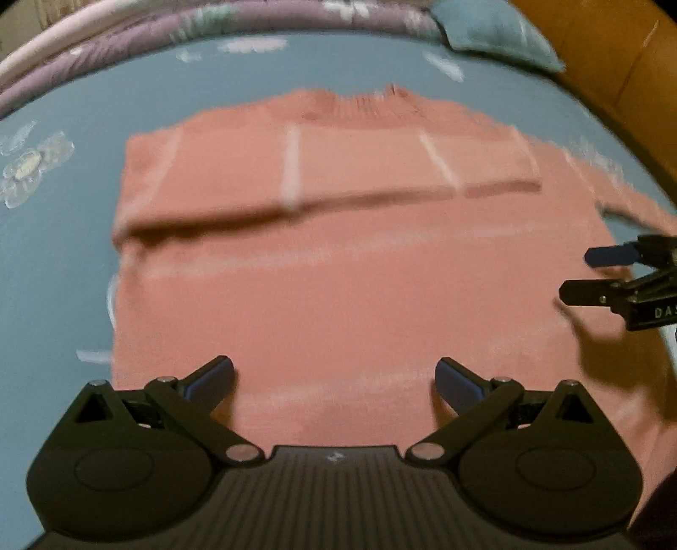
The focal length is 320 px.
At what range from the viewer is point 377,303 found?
0.18 m

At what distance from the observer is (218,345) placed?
0.16 metres

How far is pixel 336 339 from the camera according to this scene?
165 millimetres

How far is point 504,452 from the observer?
5.3cm

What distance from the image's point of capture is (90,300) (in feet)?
0.54

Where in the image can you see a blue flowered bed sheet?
[55, 262]

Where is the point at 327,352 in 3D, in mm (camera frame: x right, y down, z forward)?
(-4, 34, 160)

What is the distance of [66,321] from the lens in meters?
0.15

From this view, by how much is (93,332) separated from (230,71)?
0.42 metres

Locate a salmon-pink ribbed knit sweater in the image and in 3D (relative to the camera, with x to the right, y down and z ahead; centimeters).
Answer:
[338,270], at (0.2, -0.9, 18.9)

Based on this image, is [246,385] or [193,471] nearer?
[193,471]

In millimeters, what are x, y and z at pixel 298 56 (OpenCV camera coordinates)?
(-63, -390, 430)

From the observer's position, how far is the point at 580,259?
8.76 inches

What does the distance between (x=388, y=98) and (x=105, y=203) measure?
322 mm

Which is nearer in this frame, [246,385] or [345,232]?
[246,385]

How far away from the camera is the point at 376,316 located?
0.17 meters

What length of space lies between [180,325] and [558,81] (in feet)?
3.63

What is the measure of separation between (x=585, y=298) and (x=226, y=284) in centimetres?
23.0

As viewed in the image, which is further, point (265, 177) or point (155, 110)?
point (155, 110)
